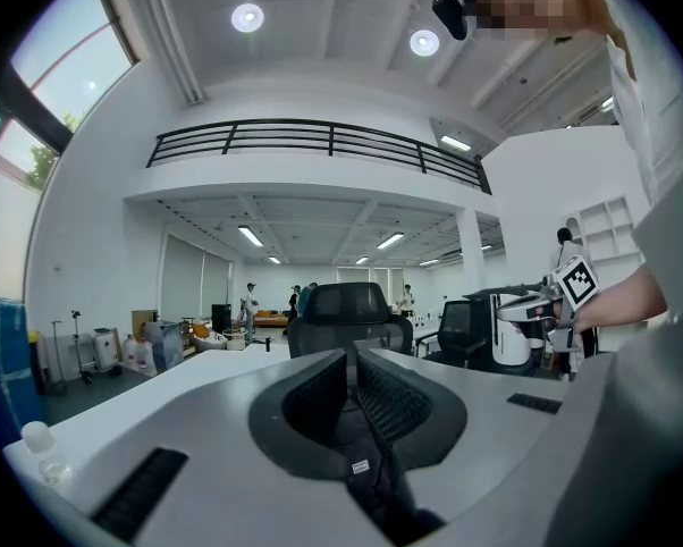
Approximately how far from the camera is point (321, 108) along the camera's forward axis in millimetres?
2237

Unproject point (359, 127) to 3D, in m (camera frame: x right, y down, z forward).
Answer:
(0.261, -2.299, 2.184)

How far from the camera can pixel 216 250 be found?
4395mm

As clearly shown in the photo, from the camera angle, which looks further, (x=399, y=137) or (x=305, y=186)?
(x=399, y=137)

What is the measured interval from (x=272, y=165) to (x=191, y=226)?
118.89 inches

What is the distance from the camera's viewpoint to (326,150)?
2.12 meters

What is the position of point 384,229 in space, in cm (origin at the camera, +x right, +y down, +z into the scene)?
(97.2, -100.1, 377.3)

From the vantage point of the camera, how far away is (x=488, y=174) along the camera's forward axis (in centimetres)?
241.9

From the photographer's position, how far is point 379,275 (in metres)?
5.96

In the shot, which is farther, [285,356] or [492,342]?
[492,342]

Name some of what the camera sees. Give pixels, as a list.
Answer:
- bag (364, 477)

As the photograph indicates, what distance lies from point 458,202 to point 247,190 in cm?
297.1

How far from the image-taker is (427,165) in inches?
95.61

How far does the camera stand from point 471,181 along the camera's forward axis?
2.66 meters

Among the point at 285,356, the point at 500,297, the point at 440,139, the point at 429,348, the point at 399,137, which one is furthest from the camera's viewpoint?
the point at 440,139

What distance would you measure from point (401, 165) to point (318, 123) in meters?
1.44

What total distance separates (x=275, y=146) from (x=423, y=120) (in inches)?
126.84

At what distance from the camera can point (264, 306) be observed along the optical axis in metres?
5.48
